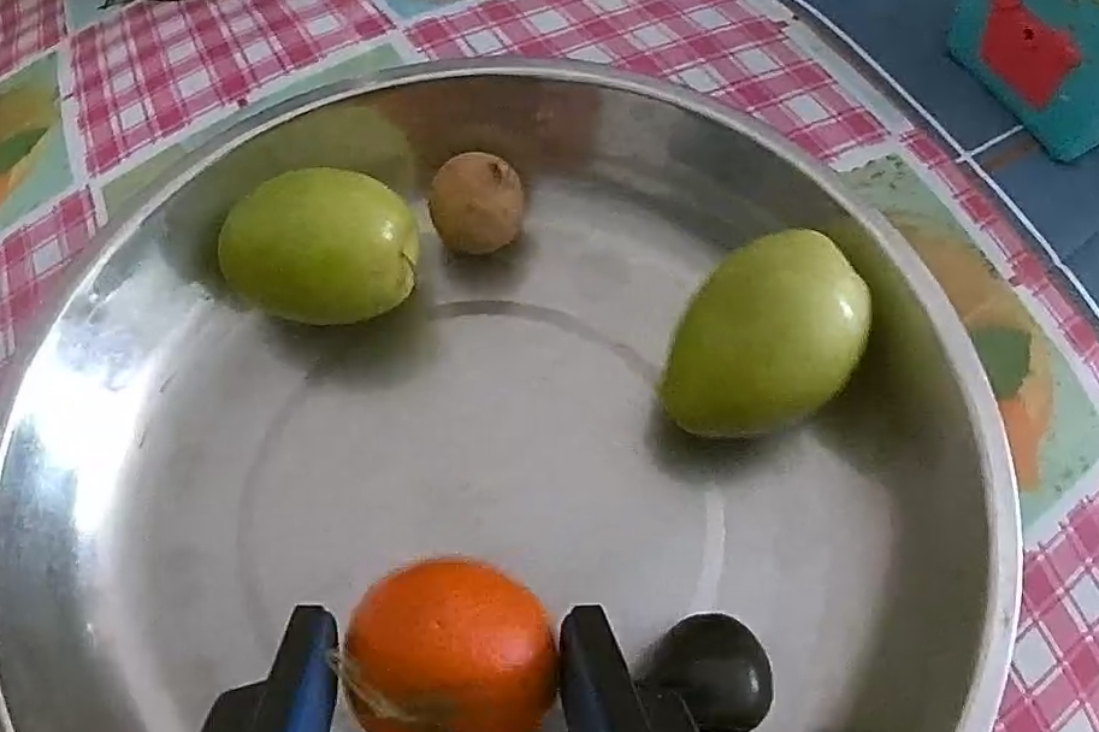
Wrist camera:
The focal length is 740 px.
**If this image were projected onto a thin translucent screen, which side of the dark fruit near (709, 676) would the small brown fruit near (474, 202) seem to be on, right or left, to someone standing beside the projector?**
left

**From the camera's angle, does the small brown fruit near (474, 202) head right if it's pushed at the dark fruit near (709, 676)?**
yes

